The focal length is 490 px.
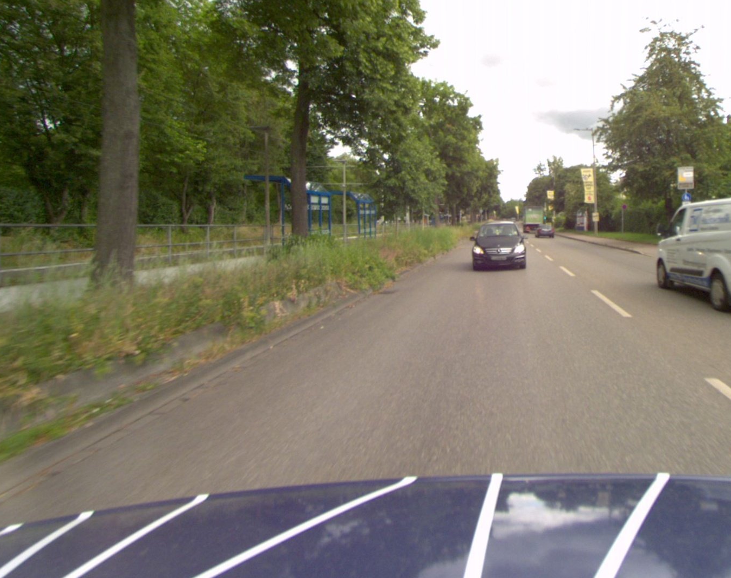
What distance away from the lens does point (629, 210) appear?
44.2m

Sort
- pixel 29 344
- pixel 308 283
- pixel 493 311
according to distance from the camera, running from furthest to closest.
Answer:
pixel 308 283, pixel 493 311, pixel 29 344

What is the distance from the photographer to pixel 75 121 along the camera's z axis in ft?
78.3

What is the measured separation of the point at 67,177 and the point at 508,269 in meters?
20.0

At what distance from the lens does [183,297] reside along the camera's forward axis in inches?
260

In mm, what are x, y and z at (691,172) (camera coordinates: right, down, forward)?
(16037, -5628, 20749)

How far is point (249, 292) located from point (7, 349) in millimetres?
3882

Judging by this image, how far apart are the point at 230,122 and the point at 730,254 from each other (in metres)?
32.8

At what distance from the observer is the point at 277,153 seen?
44.5 metres

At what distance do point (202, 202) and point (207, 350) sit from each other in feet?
119

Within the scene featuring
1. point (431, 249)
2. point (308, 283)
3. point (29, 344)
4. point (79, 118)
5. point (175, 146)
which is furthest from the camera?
point (175, 146)

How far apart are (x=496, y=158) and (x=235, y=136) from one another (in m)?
33.9

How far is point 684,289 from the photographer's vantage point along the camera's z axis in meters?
8.70

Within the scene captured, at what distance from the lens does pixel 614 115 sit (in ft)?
97.2

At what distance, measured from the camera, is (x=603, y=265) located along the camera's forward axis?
16.5 meters

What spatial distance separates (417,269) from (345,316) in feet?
26.2

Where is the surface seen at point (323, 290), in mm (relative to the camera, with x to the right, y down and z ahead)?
(-700, 6, 10549)

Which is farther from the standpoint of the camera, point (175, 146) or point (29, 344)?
point (175, 146)

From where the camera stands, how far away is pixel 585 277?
1297cm

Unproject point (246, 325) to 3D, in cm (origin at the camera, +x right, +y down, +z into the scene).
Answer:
(-147, 46, 742)

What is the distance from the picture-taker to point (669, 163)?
24086mm

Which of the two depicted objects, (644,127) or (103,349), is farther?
(644,127)

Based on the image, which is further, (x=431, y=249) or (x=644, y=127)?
(x=644, y=127)
